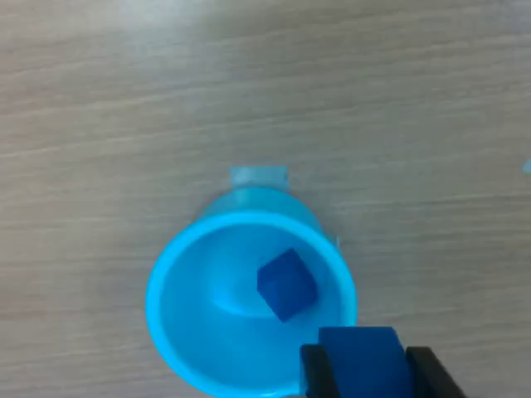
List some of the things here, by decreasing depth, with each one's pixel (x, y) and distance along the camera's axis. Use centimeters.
blue tape: [276, 177], 29.5 cm
light blue cup: [207, 317], 29.1 cm

